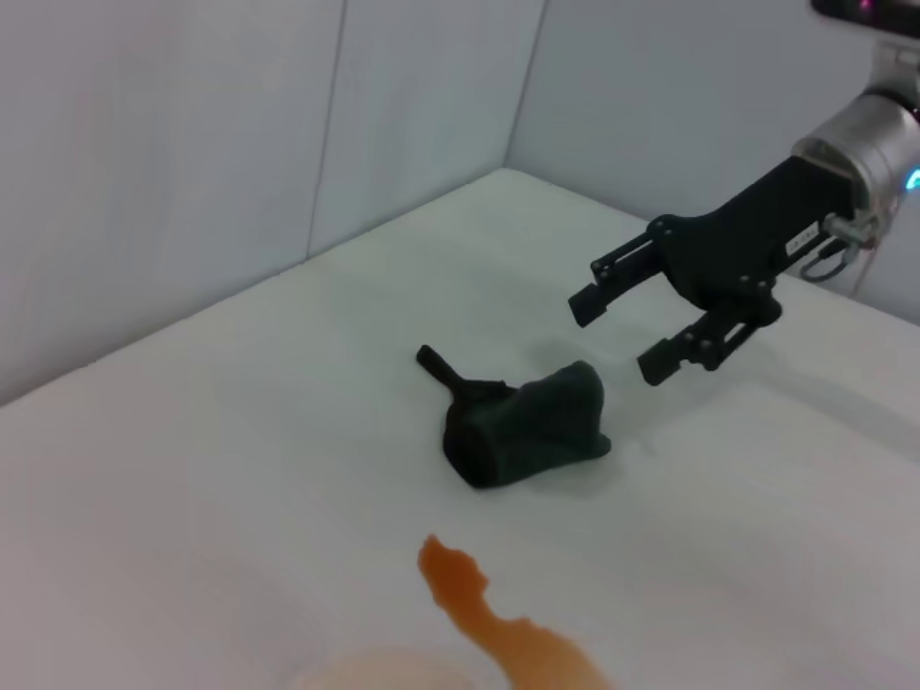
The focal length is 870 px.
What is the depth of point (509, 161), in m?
0.99
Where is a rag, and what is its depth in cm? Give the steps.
Pixel: (528, 424)
Edge pixels: (446, 421), (598, 377)
Span in the image = sqrt((598 - 446)**2 + (421 - 377)**2) = 158 px
Actual span ~ 10.1 cm
Distance = focal length * actual span / span in the image = 870 * 10.1 / 158 = 55.6 cm
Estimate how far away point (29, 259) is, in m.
0.45
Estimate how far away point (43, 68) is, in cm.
41.0
